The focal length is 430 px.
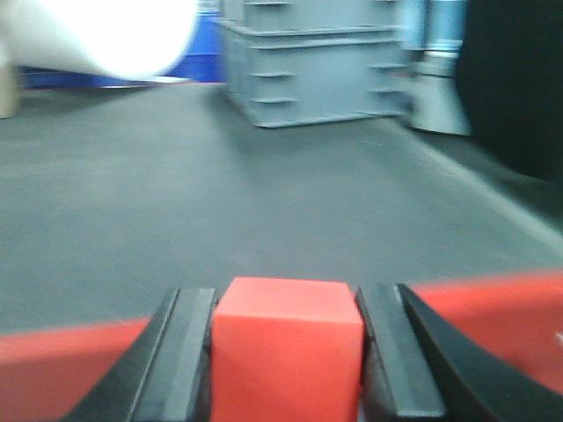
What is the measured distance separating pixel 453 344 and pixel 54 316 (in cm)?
52.2

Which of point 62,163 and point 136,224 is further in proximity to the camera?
point 62,163

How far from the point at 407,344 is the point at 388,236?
0.58 meters

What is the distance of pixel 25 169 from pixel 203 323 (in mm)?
950

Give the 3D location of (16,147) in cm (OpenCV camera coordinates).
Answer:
(-61.0, -11.3, 100.7)

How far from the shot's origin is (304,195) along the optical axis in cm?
77.8

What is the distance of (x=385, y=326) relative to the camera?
9.1cm

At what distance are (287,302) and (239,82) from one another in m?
1.17

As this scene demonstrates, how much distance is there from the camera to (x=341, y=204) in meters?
0.75

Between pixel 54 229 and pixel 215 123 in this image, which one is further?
pixel 215 123

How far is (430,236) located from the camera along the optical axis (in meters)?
0.65

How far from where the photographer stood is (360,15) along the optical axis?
3.537 feet

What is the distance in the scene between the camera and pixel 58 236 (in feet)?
2.16

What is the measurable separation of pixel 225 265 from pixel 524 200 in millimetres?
520

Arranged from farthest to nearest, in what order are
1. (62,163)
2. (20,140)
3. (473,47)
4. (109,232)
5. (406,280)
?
(20,140), (62,163), (473,47), (109,232), (406,280)

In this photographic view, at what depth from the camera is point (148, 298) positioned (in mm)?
526

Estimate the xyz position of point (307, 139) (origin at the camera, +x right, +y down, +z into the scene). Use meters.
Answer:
(0.062, -0.137, 1.040)

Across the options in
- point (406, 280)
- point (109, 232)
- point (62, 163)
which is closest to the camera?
point (406, 280)

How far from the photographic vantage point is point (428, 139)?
101.7cm

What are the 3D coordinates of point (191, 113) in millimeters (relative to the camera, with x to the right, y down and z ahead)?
(-256, -235, 1237)

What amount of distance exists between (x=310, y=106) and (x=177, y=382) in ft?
3.59

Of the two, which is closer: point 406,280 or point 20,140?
point 406,280

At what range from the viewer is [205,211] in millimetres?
726
